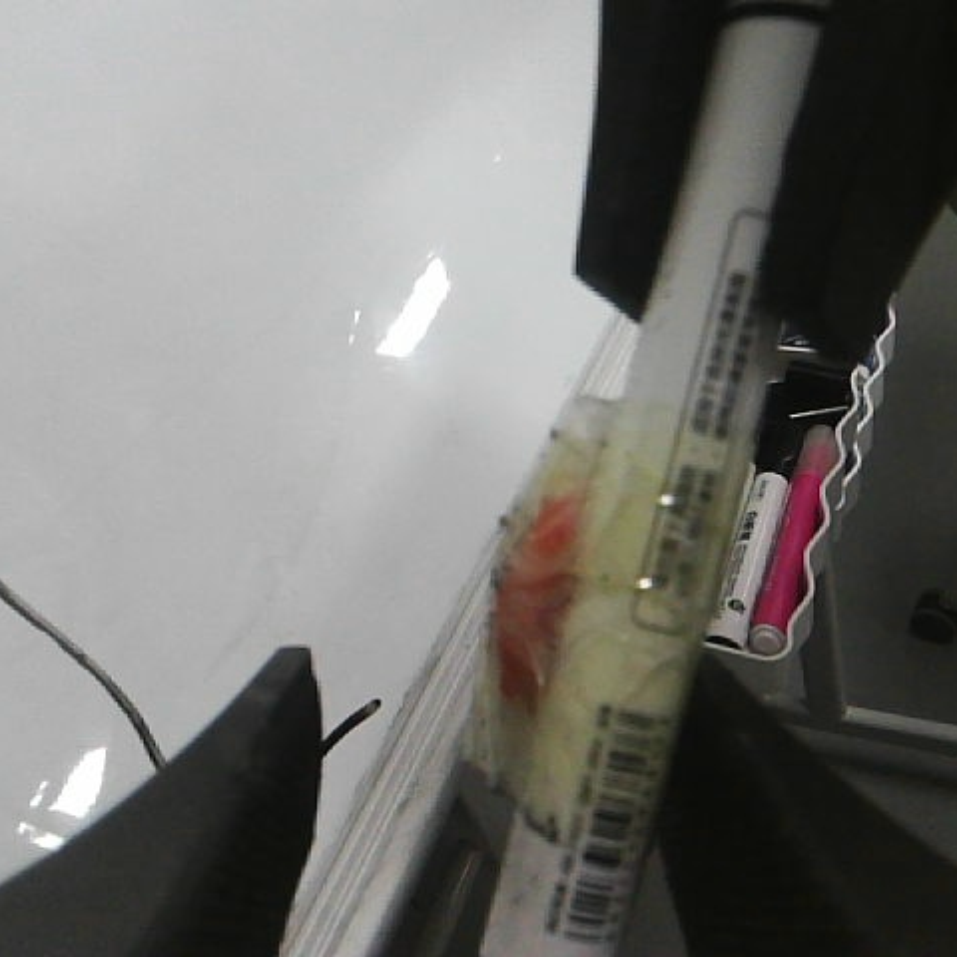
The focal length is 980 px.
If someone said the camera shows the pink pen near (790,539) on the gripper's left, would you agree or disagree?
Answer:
Disagree
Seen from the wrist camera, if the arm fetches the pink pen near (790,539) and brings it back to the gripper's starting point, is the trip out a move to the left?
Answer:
No
